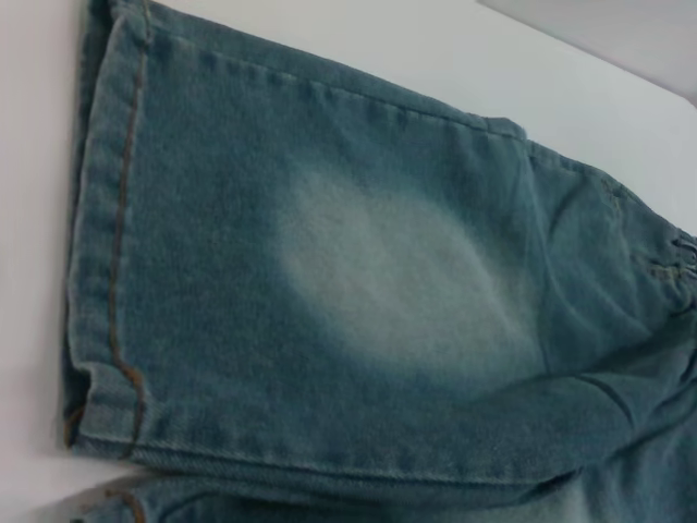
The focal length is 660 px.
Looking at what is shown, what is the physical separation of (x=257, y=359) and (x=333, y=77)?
15.9cm

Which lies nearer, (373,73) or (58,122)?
(58,122)

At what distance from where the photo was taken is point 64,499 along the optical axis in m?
0.183

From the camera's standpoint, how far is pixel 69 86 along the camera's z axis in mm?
236

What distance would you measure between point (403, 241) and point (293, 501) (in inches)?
5.76

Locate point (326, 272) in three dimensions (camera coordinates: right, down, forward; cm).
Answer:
(-0.6, 0.3, 28.1)

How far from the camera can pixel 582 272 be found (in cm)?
43.3

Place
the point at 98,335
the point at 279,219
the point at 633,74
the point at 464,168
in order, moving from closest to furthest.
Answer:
the point at 98,335, the point at 279,219, the point at 464,168, the point at 633,74

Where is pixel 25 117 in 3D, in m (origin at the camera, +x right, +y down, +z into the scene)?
(-0.104, -0.049, 0.221)

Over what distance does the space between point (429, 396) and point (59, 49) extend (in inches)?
7.89

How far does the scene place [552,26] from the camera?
573 millimetres

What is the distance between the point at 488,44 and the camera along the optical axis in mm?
483

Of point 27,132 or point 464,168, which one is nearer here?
point 27,132

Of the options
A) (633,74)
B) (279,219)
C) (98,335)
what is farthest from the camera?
(633,74)

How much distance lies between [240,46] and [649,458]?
1.039ft

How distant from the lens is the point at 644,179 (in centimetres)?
58.5

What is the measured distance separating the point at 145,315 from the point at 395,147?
17.8 cm

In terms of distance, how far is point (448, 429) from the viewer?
26.4 centimetres

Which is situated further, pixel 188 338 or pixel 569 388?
pixel 569 388

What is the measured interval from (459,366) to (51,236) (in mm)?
189

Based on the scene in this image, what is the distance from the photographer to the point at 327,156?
0.310m

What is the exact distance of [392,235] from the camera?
321 millimetres

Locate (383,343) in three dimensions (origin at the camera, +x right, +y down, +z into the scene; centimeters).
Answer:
(1.9, 3.4, 28.8)
